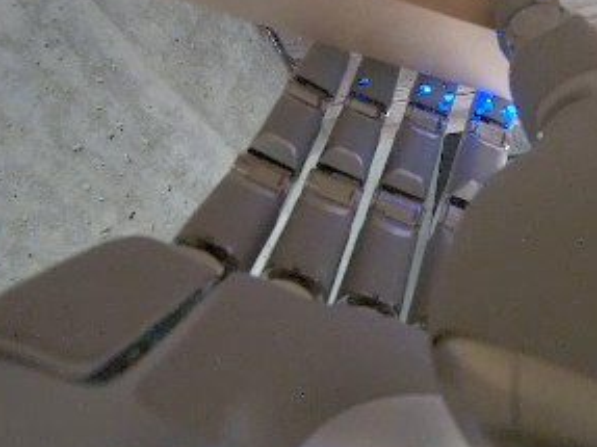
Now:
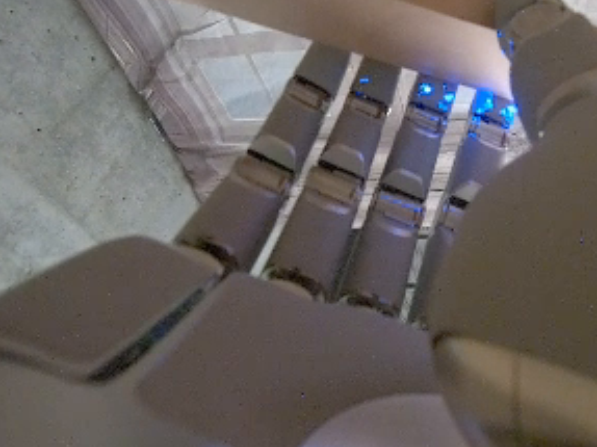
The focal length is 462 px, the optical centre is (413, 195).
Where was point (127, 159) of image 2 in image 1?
[250, 71]
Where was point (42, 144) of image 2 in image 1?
[180, 53]
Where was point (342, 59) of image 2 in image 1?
on the gripper
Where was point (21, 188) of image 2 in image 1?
[168, 94]
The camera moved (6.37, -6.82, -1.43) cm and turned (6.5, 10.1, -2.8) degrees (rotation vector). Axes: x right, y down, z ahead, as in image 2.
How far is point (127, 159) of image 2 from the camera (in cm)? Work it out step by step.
In image 1: (250, 71)
Lens distortion: small, but non-square pixels can throw off triangulation
Depth by eye: about 75.2 cm
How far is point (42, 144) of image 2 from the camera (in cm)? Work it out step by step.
In image 1: (180, 53)
Lens distortion: small, but non-square pixels can throw off triangulation
Depth by eye: about 61.5 cm
